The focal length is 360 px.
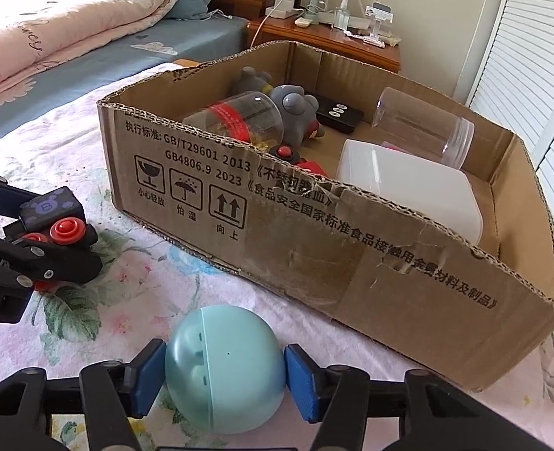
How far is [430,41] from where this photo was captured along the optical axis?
1208mm

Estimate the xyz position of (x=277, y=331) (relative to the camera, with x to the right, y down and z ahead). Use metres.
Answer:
(0.001, 0.052, 0.176)

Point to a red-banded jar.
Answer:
(239, 119)

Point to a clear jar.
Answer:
[424,127]

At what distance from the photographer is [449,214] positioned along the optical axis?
0.183 metres

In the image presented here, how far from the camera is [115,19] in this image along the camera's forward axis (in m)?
0.781

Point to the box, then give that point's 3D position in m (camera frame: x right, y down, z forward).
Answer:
(385, 273), at (0.046, 0.019, 0.150)

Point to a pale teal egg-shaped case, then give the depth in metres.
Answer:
[224, 370], 0.117 metres

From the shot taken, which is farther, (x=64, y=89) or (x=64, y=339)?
(x=64, y=89)

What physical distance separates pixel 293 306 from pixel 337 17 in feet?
4.016

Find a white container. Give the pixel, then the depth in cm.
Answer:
(409, 190), 18.8 cm

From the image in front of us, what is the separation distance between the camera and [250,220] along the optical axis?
0.169 meters

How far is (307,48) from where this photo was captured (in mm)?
342

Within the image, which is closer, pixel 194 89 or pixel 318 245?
pixel 318 245

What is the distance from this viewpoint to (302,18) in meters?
1.082

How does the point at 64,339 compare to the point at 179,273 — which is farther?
the point at 179,273

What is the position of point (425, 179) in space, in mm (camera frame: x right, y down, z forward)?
(86, -28, 198)

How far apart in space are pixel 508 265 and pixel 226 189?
0.605 ft

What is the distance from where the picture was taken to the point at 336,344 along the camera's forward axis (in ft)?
0.577

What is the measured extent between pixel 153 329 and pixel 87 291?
4.5 cm

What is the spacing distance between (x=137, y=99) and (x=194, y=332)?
144 mm

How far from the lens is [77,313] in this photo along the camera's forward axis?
0.529 ft
